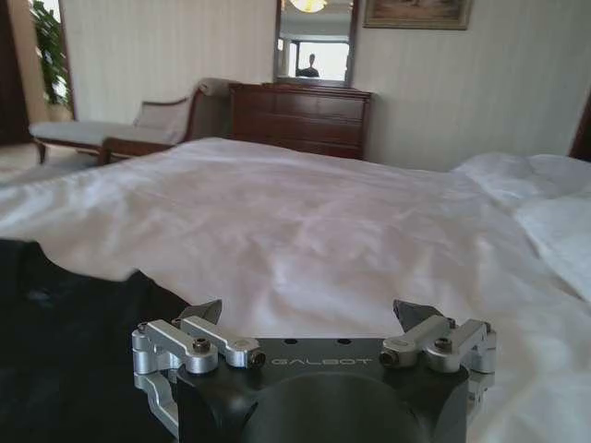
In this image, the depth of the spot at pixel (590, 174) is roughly 1043 millimetres.
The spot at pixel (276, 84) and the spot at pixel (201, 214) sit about 2537 millimetres from each other.
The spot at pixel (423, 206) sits 767 millimetres from the camera.
